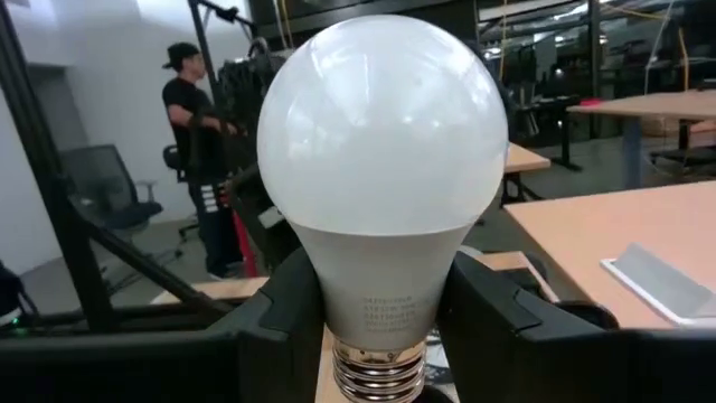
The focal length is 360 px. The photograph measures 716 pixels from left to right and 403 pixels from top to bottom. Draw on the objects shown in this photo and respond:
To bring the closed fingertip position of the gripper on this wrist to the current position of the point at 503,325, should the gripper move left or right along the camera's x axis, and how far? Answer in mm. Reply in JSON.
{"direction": "right", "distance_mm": 19}

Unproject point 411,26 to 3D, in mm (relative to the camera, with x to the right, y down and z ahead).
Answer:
(12, -37, 78)

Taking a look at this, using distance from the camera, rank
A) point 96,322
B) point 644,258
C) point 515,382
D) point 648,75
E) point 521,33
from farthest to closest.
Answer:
point 521,33, point 648,75, point 96,322, point 644,258, point 515,382

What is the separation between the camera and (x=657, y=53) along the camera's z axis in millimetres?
3093

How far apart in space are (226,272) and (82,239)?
204.7 cm

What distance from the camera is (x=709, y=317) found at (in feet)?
1.415

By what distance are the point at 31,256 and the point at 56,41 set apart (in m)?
2.170

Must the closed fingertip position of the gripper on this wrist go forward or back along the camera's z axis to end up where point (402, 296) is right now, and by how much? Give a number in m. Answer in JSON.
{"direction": "back", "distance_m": 0.027}

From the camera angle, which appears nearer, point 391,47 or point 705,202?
point 391,47

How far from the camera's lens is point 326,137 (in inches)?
2.79

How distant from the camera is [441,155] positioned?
71 mm

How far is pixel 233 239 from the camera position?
244.8cm

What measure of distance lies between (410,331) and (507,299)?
0.025m

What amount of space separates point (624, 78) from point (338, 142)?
420.8 centimetres

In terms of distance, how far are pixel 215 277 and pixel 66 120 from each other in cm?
283.7

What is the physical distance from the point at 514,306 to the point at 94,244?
2.465ft

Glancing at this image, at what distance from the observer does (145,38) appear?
3646 millimetres

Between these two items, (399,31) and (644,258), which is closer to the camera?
(399,31)

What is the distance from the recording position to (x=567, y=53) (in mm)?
3483

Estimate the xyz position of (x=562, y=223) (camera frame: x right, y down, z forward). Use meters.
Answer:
(0.449, 0.051, 0.783)

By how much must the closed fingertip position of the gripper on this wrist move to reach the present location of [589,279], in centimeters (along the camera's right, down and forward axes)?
(35.0, 10.4, 44.6)

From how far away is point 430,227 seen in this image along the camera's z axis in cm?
7.3

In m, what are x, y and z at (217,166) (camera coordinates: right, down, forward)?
(-0.887, -0.216, 2.343)

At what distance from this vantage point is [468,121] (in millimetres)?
73

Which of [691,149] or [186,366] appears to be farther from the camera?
[691,149]

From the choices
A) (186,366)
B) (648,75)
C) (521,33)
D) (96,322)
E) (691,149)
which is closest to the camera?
(186,366)

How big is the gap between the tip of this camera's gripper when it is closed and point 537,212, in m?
0.880
